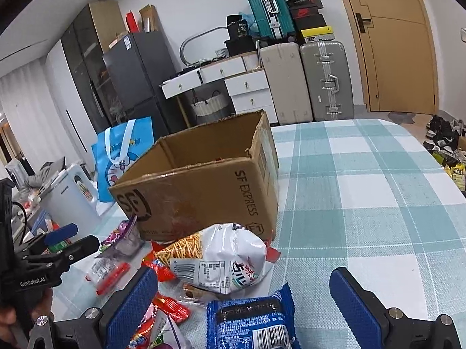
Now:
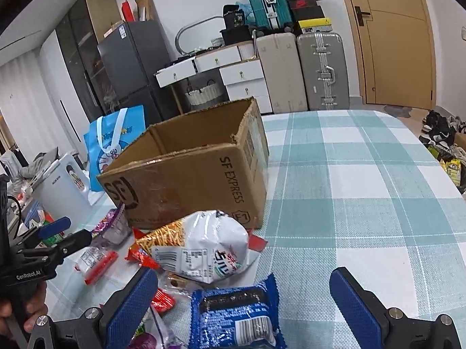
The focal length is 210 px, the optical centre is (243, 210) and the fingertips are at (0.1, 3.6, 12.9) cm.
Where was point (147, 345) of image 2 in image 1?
out of view
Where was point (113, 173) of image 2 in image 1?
[126, 186]
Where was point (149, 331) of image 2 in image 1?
[167, 341]
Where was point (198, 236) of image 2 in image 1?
[215, 248]
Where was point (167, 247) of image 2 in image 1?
[185, 259]
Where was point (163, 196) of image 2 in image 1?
[177, 209]
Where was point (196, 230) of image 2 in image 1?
[214, 242]
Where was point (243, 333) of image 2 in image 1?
[260, 341]
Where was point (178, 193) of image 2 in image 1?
[192, 205]
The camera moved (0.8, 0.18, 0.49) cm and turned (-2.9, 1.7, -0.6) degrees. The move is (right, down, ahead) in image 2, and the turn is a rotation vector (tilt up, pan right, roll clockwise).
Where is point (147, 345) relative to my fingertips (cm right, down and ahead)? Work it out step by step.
Match in image 1: out of view, so can't triangulate
Depth ~ 11.7 cm
Right of the camera ~ -7.0 cm
Down from the camera ~ 9.7 cm
Offset = (right, down, depth) - fingertips = (-7.0, 9.7, 11.7) - (0.1, 3.6, 12.9) = (-7.1, 6.1, -1.2) cm
Is that point where the fingertips would close? no
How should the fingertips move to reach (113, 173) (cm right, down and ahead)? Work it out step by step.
Match in image 1: (126, 186)
Lens distortion: too large to triangulate
Depth ~ 22.2 cm
Right of the camera ~ -16.2 cm
Down from the camera ~ -4.6 cm
Offset = (right, down, depth) - fingertips = (-16.2, -4.6, 22.2) - (0.1, 3.6, 12.9) = (-16.3, -8.2, 9.3) cm
Is that point where the fingertips would close? no
